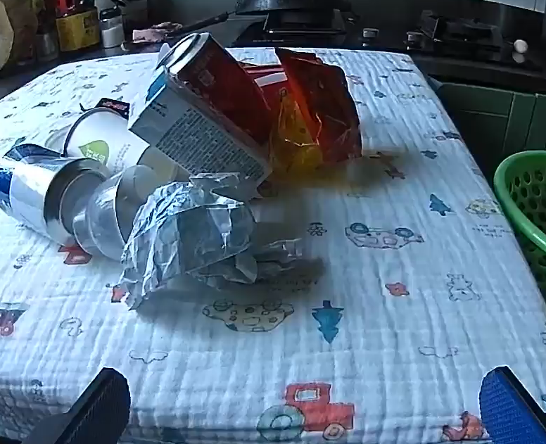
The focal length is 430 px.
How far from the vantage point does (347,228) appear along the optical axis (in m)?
0.308

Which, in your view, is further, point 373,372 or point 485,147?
point 485,147

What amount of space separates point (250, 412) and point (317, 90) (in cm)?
26.1

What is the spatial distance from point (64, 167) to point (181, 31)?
3.074ft

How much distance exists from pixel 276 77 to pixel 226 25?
874 millimetres

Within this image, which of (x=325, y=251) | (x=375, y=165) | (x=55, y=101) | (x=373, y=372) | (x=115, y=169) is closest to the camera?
(x=373, y=372)

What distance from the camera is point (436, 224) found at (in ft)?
1.012

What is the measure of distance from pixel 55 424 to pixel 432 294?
0.730 feet

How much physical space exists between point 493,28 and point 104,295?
114.2 centimetres

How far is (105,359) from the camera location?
0.217 meters

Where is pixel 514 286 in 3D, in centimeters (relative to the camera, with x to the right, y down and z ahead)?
(15.7, 4.1, 24.8)

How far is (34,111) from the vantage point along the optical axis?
60.4 centimetres

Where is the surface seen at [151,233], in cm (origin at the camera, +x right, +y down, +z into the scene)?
(-6.7, 0.6, 23.1)

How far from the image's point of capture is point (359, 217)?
0.319m

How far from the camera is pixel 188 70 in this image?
0.323m

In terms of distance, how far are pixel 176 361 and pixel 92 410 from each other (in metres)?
0.129

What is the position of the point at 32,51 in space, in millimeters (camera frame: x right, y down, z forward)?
(-652, -467, 977)

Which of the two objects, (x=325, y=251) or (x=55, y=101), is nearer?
(x=325, y=251)

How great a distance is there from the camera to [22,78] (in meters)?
0.879

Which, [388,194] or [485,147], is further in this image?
[485,147]

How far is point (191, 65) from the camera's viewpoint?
323 millimetres

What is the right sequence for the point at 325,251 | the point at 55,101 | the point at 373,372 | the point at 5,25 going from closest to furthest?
1. the point at 373,372
2. the point at 325,251
3. the point at 55,101
4. the point at 5,25

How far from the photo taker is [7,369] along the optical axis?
20.9cm
